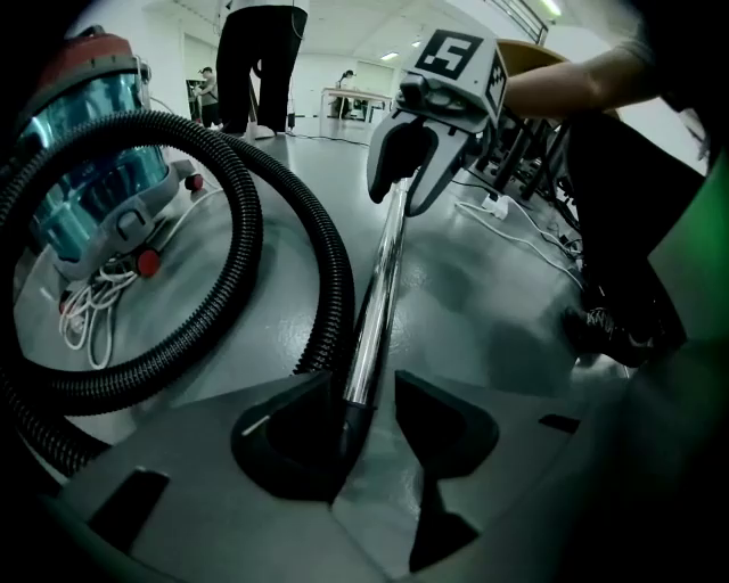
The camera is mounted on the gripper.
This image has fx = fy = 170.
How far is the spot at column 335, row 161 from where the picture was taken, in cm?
51.4
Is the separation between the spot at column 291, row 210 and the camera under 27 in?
Yes.
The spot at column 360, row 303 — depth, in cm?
21.0
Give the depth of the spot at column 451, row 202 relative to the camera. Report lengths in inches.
17.9
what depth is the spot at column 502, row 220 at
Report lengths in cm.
47.4
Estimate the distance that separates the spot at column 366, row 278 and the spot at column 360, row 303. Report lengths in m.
0.040
